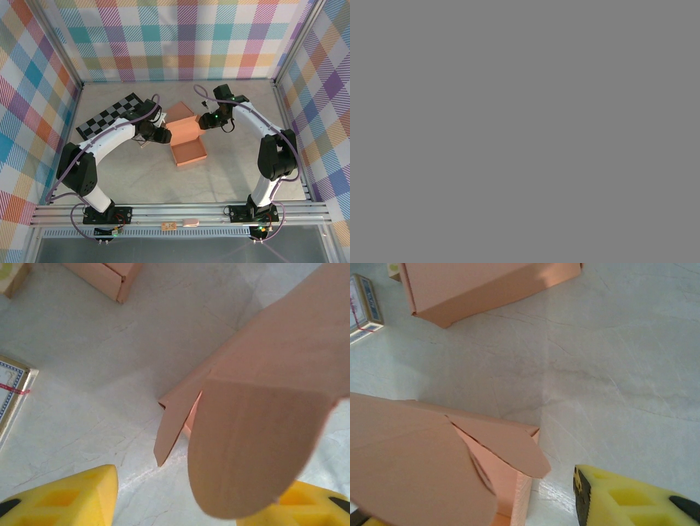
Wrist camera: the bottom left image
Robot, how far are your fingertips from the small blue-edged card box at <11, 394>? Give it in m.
Measured at the fingertips, my distance to the small blue-edged card box at <11, 394> is 0.131m.
